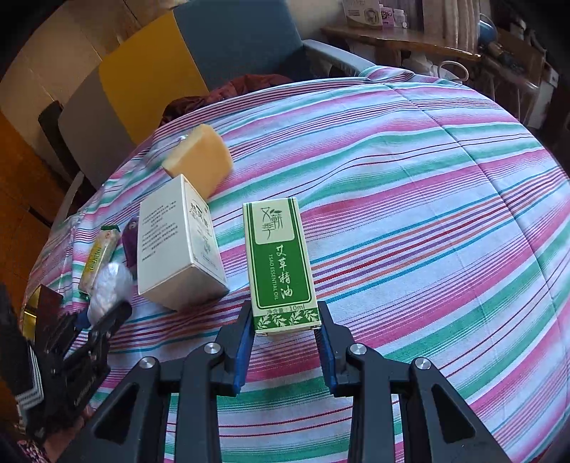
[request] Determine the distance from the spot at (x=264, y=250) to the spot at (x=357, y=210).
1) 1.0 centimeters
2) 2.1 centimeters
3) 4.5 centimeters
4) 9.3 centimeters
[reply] 4
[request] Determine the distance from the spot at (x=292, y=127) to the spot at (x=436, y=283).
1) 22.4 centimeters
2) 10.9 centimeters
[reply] 1
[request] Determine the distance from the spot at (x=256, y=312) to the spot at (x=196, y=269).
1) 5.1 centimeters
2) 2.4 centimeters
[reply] 1
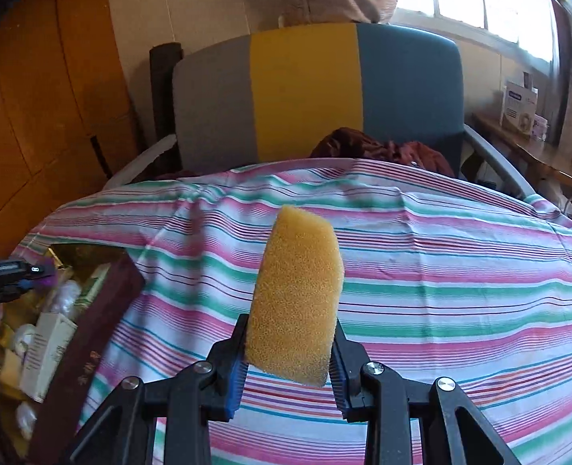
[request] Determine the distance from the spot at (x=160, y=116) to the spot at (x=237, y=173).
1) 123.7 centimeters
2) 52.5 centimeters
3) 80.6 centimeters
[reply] 3
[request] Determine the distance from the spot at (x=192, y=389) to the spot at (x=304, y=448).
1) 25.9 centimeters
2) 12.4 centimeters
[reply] 2
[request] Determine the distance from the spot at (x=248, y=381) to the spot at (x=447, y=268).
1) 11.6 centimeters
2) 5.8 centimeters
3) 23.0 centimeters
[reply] 3
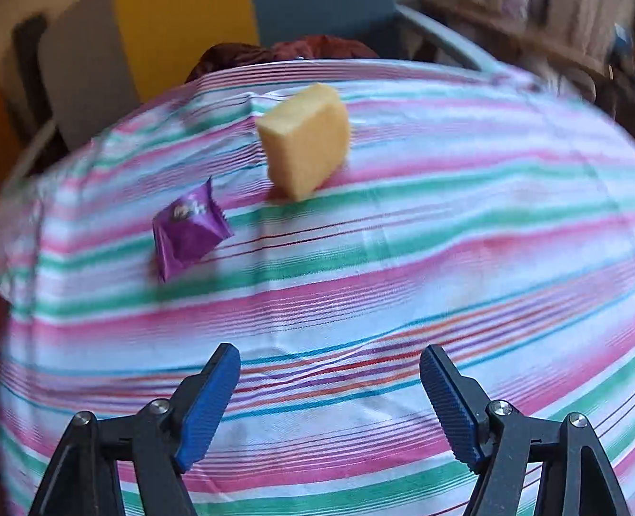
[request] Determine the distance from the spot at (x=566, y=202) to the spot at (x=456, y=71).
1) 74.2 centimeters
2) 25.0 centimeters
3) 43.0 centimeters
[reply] 2
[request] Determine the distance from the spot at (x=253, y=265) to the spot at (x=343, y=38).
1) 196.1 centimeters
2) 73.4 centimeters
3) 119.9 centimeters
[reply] 2
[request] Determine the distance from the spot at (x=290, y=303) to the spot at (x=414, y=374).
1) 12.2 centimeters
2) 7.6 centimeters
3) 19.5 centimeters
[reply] 2
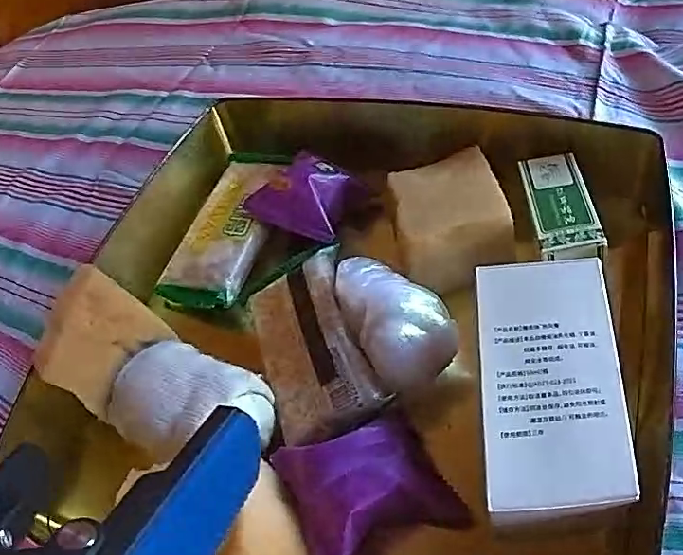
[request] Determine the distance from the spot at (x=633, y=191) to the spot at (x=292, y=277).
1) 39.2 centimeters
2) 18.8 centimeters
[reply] 2
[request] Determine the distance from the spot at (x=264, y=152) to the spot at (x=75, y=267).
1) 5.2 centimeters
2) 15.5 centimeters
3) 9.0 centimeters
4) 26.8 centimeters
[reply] 2
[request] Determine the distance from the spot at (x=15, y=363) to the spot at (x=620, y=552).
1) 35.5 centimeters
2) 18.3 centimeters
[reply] 1
